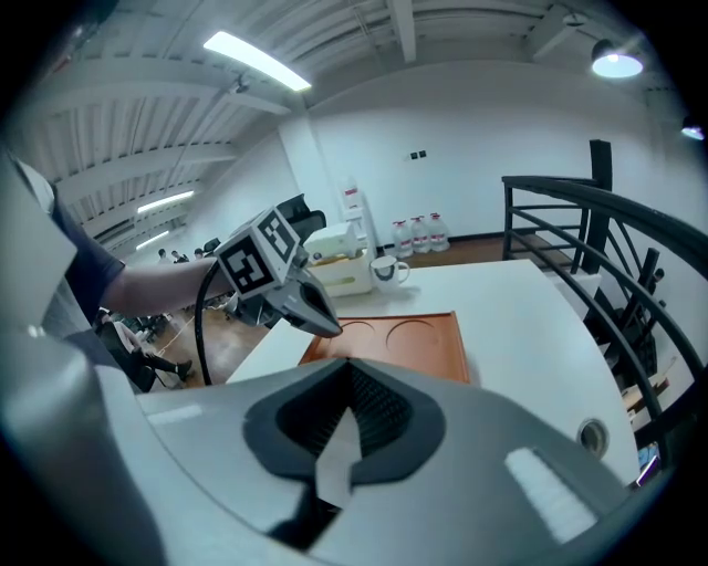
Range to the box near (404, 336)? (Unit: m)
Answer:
~0.26 m
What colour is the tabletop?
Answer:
Plain white
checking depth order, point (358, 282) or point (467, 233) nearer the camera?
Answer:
point (358, 282)
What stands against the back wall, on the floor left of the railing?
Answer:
Large clear plastic bottles
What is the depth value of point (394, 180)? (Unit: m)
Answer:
~2.12 m
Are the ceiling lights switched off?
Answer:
No, they're on
